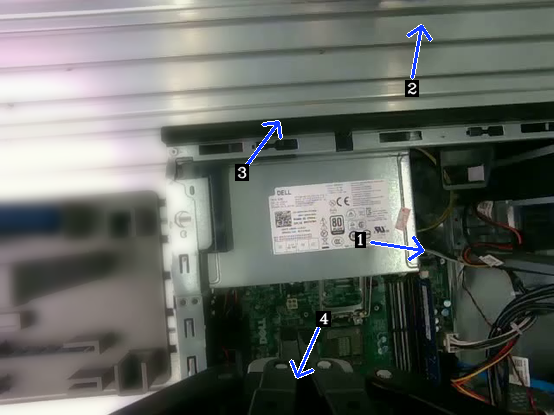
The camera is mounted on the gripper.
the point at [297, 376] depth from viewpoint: 4.2 inches.
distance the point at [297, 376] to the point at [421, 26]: 16.6 inches.
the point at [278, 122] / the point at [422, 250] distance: 9.2 inches.
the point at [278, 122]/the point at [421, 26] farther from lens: The point at [421, 26].
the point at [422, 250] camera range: 14.1 inches.
